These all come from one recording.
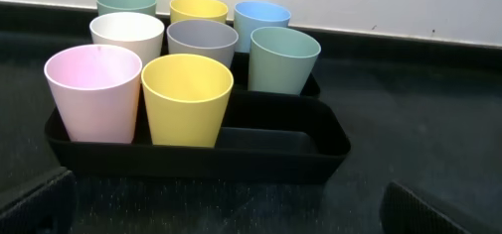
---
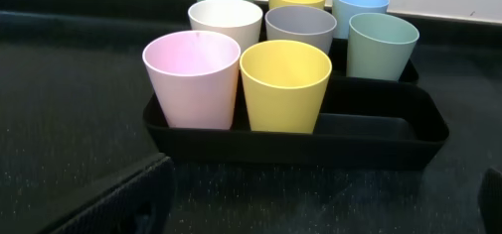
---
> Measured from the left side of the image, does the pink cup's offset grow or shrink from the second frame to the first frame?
shrink
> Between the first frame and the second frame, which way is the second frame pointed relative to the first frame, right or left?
left
